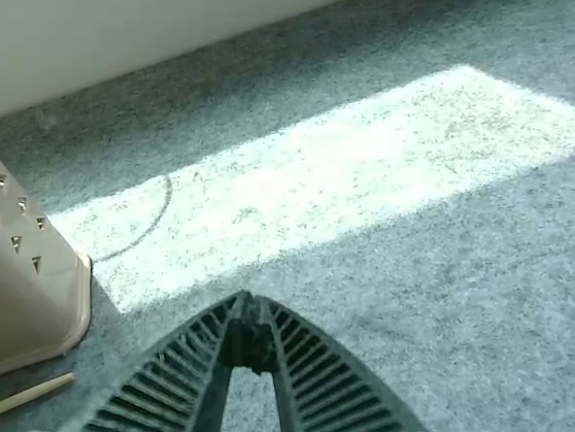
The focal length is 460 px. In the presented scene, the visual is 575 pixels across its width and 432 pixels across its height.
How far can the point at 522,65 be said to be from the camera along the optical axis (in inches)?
13.11

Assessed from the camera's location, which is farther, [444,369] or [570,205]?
[570,205]

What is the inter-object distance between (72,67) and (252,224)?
0.812 ft

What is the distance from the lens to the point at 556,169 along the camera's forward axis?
0.266 meters

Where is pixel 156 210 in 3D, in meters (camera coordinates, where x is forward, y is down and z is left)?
(0.298, -0.003, 0.085)

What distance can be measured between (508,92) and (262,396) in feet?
0.834

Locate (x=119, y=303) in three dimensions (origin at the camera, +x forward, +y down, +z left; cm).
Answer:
(25.6, 4.8, 9.3)

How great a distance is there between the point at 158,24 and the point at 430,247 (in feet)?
1.004

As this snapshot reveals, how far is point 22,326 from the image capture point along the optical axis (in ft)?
0.723

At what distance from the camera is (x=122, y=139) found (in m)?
0.355

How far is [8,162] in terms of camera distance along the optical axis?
0.362 metres

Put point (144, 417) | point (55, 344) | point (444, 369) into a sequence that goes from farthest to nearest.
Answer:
1. point (55, 344)
2. point (444, 369)
3. point (144, 417)

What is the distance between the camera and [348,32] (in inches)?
15.80

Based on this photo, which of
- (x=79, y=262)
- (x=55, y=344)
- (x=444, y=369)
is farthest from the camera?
(x=79, y=262)

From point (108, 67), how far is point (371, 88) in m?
0.235

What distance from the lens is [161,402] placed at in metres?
0.088

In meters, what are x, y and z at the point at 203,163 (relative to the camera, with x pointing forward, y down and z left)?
(0.321, -0.036, 0.058)

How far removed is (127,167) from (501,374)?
0.870ft

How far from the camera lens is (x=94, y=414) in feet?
0.268

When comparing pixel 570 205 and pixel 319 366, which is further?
pixel 570 205

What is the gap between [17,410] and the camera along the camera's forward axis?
22.4 cm

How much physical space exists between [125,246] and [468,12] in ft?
1.084

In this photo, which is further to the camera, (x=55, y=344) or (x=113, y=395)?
(x=55, y=344)
